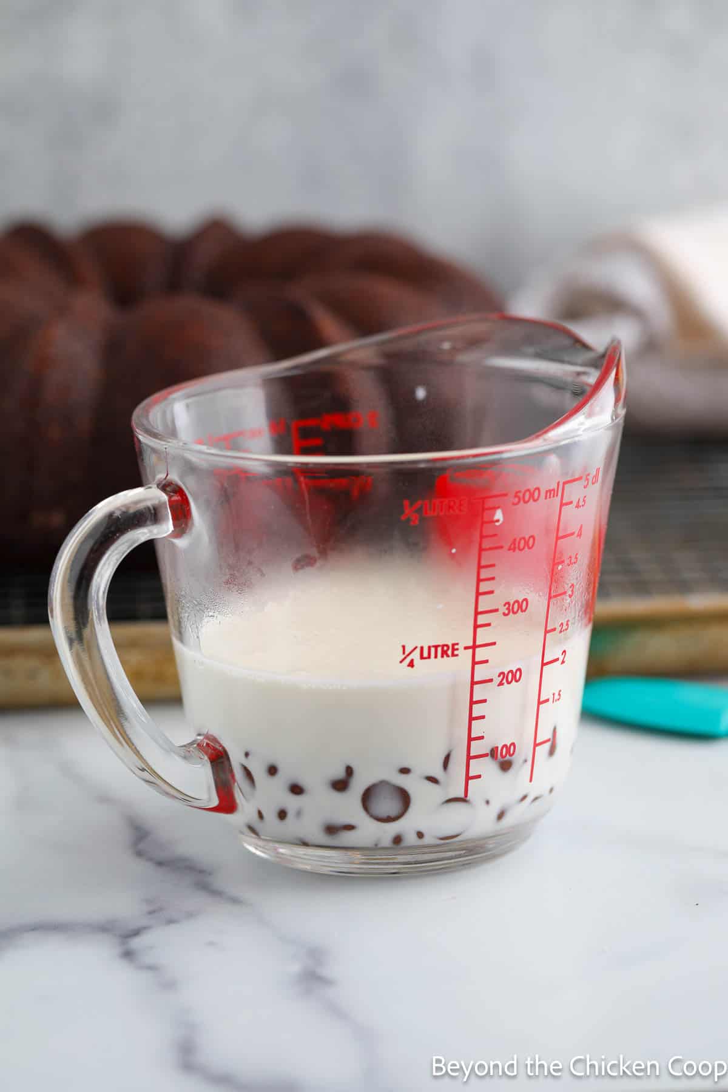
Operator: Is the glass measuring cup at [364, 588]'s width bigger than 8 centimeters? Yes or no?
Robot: Yes.
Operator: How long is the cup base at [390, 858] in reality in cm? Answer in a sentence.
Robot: Lengthwise, the cup base at [390, 858] comes in at around 6.9 centimeters.
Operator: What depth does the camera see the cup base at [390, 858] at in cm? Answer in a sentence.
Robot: Looking through the camera, the cup base at [390, 858] is about 46.9 centimeters away.
